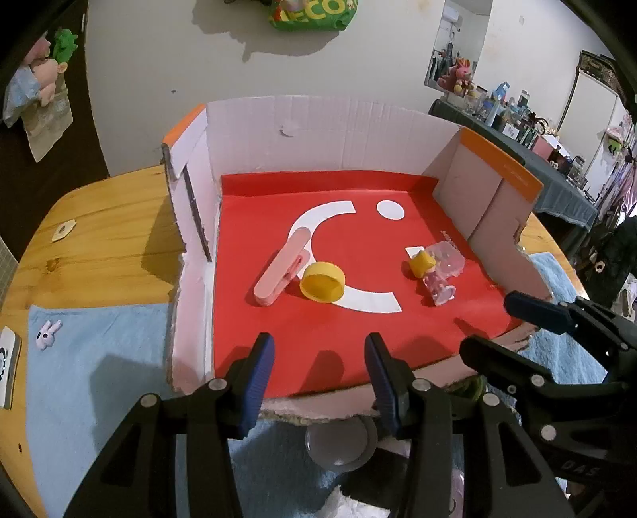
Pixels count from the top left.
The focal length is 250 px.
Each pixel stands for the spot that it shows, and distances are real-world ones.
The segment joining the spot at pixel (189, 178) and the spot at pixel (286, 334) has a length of 12 cm.
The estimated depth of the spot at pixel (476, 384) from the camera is 12 cm.
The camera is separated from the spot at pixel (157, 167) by 29 cm.
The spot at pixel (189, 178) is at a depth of 13 cm.
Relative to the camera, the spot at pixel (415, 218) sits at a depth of 25 cm.
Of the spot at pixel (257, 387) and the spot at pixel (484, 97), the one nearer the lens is the spot at pixel (257, 387).
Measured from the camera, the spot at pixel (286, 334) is 16 cm away.
